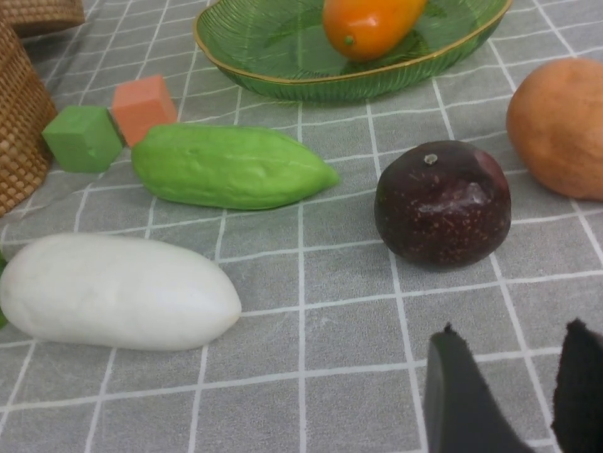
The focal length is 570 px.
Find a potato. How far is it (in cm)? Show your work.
Location: (593, 109)
Edges: (587, 200), (602, 63)
Size in the image = √((602 − 587)² + (200 − 63)²) = 138 px
True size ≈ 6.7 cm
Distance from the camera = focal length × true size ÷ size in the image = 570 × 6.7 ÷ 138 = 27.7 cm
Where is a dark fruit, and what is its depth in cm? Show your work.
Location: (443, 197)
Edges: (374, 205), (510, 205)
Size in the image = 510 − 374 = 136 px
True size ≈ 6.2 cm
Distance from the camera = focal length × true size ÷ size in the image = 570 × 6.2 ÷ 136 = 26.0 cm
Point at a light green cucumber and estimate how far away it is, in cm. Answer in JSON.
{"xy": [236, 167], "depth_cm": 31.4}
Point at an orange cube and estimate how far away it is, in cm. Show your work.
Location: (144, 109)
Edges: (115, 119), (170, 95)
Size in the image = √((170 − 115)² + (119 − 95)²) = 60 px
True size ≈ 4.3 cm
Distance from the camera = focal length × true size ÷ size in the image = 570 × 4.3 ÷ 60 = 40.9 cm
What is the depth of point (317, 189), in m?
0.33
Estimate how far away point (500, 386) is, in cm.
23.2
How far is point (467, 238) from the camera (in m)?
0.26
